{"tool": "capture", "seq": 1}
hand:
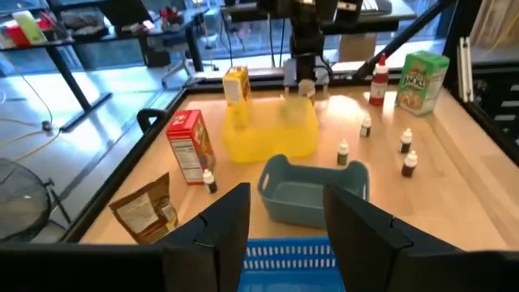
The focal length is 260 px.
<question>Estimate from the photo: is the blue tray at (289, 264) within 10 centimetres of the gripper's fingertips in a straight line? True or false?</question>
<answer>False.</answer>
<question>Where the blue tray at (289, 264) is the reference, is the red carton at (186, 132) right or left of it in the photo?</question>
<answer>Left.</answer>
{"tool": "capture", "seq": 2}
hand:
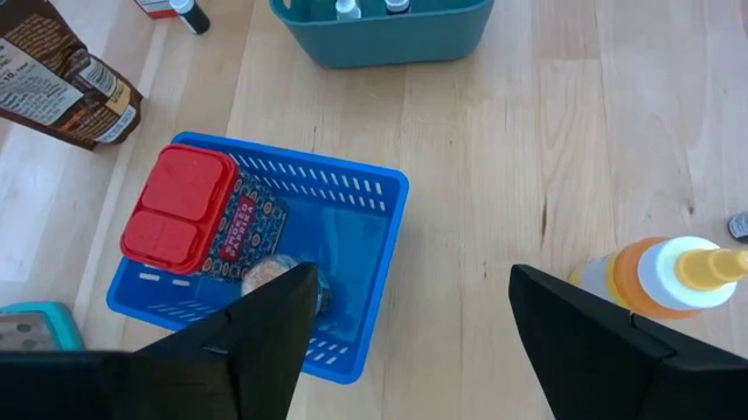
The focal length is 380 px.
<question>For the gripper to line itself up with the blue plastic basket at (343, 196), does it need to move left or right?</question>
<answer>Left.</answer>
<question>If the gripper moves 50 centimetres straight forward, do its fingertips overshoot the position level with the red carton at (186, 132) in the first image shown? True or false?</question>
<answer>True.</answer>
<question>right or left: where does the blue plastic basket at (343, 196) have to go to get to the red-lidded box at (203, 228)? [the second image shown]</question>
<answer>Left.</answer>
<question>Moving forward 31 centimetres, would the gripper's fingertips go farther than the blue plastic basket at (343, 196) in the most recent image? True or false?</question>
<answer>True.</answer>
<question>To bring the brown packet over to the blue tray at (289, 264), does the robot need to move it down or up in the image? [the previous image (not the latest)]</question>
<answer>Down.</answer>
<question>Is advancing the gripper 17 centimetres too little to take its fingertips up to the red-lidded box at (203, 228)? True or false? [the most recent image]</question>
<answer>False.</answer>
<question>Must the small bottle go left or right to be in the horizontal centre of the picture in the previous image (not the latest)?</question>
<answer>Left.</answer>
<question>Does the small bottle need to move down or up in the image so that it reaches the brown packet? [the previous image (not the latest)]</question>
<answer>Down.</answer>
